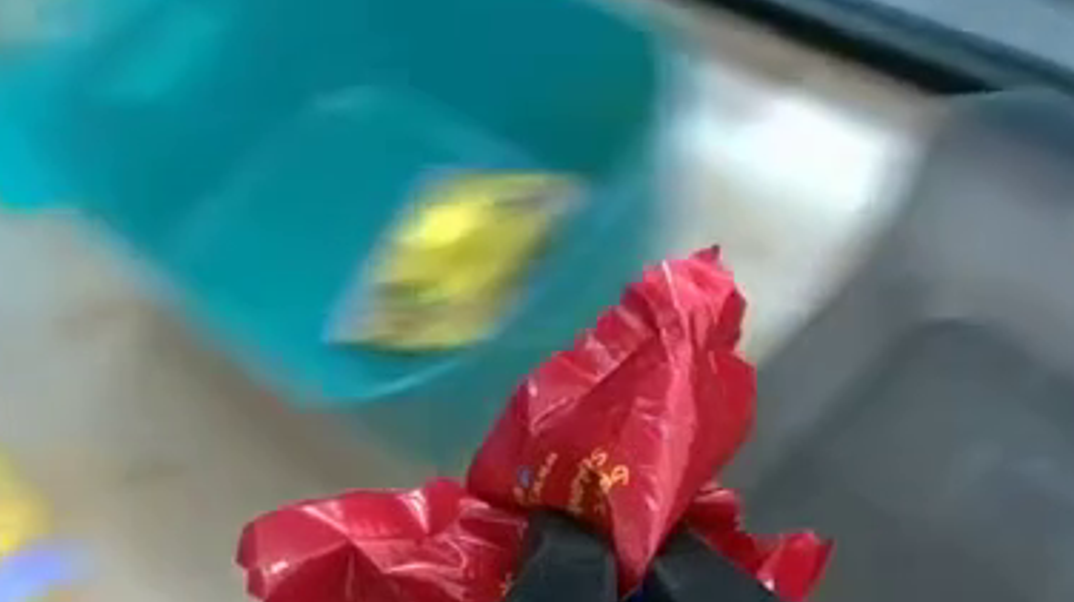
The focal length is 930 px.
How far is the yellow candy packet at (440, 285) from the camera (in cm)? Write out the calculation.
True span ≈ 6.8 cm
Opposite edges: (402, 348), (509, 173)
Span in pixels = √((509 - 402)² + (348 - 173)²) = 205 px
Depth = focal length × true span / span in pixels = 930 × 6.8 / 205 = 30.8 cm
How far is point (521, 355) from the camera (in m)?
0.244
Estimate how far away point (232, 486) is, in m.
0.310
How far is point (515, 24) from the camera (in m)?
0.301
